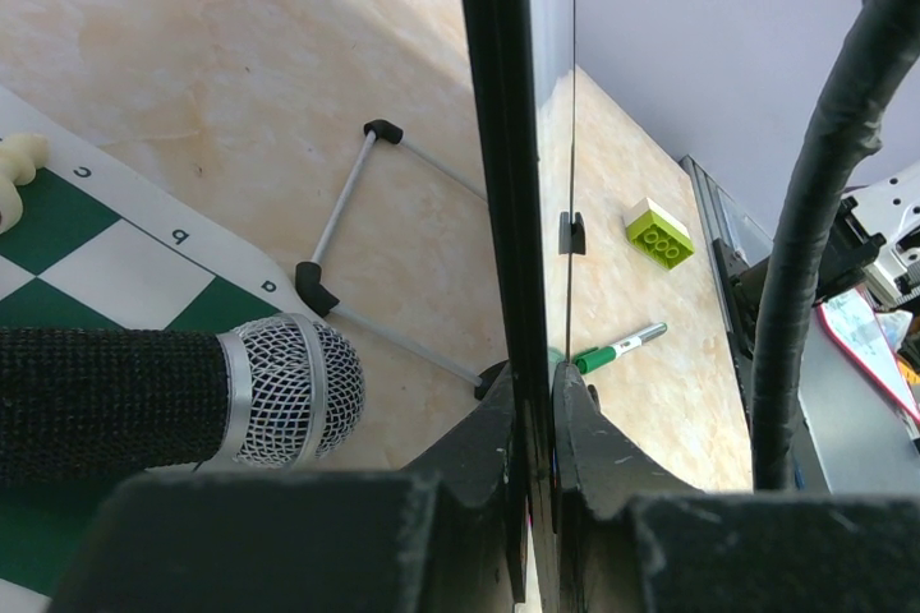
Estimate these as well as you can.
jaw tip to the microphone at <113, 401> distance - 10.7 centimetres
the pawn along-axis offset from the gripper tips - 7.1 centimetres
lateral gap from the gripper to the pawn - 16.9 centimetres to the left
